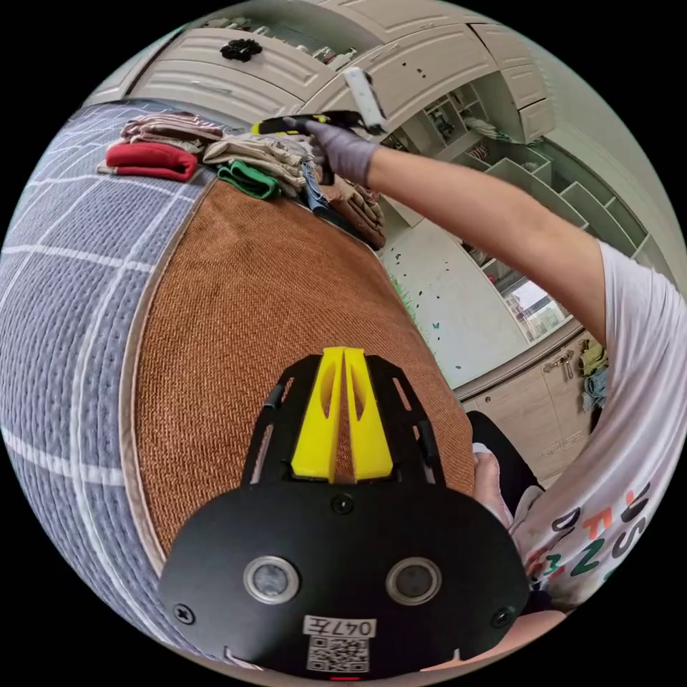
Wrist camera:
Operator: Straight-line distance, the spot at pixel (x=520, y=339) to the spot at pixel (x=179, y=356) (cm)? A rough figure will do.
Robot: around 184 centimetres
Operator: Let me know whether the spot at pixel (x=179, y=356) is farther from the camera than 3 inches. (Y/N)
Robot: Y
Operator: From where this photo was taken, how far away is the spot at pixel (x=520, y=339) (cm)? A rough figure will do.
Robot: around 121 centimetres
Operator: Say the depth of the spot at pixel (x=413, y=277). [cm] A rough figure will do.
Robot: around 185 centimetres
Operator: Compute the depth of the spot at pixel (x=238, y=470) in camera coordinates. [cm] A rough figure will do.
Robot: around 14 centimetres
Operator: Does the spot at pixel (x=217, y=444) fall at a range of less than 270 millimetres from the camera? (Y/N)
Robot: Y
